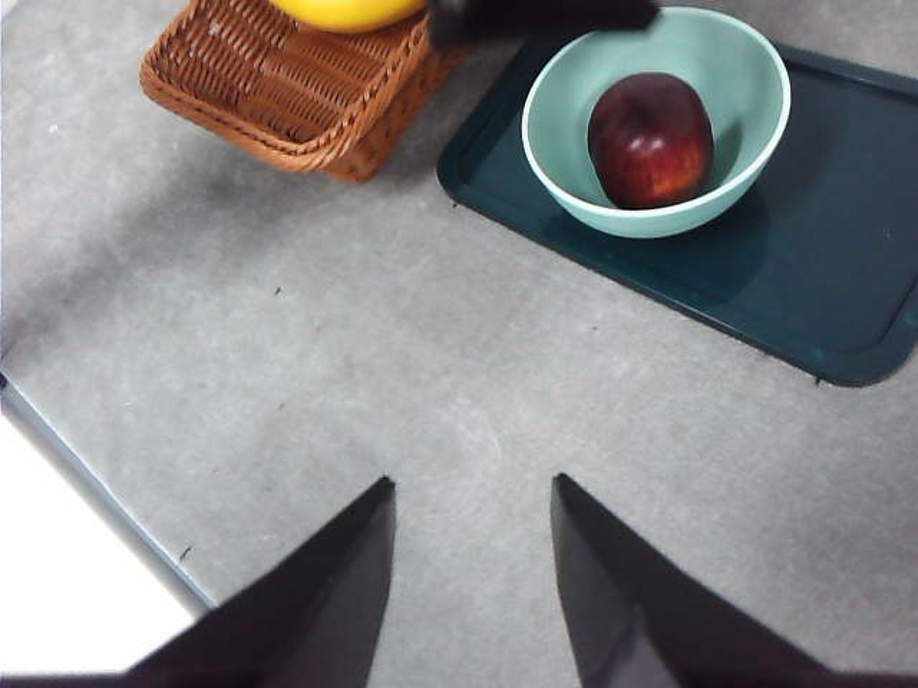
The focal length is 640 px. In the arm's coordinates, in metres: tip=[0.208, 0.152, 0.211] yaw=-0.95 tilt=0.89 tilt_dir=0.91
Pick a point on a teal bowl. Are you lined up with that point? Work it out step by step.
Teal bowl: pixel (703, 46)
Spot straight below the gripper: (610, 597)
Error right in the picture ≈ 0.077 m
Error up in the picture ≈ 0.250 m
Picture right, in the arm's axes = (cos(yaw), sin(yaw)) = (cos(-0.95), sin(-0.95)) = (0.582, -0.813)
Picture up, in the arm's axes = (-sin(yaw), cos(yaw)) = (0.813, 0.582)
Move = error right × picture right + error up × picture up = 0.077 × (0.582, -0.813) + 0.250 × (0.813, 0.582) = (0.248, 0.083) m
Goal = tip + move = (0.208, 0.152) + (0.248, 0.083) = (0.456, 0.235) m
Distance to move = √(0.248² + 0.083²) = 0.262 m
Lined up (within 0.02 m)? 0.262 ≥ 0.02, so no
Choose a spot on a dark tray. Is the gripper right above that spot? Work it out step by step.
Dark tray: pixel (805, 271)
Spot straight below the gripper: (610, 597)
Error right in the picture ≈ 0.106 m
Error up in the picture ≈ 0.141 m
Picture right, in the arm's axes = (cos(yaw), sin(yaw)) = (cos(-0.95), sin(-0.95)) = (0.582, -0.813)
Picture up, in the arm's axes = (-sin(yaw), cos(yaw)) = (0.813, 0.582)
Move = error right × picture right + error up × picture up = 0.106 × (0.582, -0.813) + 0.141 × (0.813, 0.582) = (0.176, -0.004) m
Goal = tip + move = (0.208, 0.152) + (0.176, -0.004) = (0.384, 0.148) m
Distance to move = √(0.176² + (-0.004)²) = 0.176 m
Lined up (within 0.02 m)? 0.176 ≥ 0.02, so no
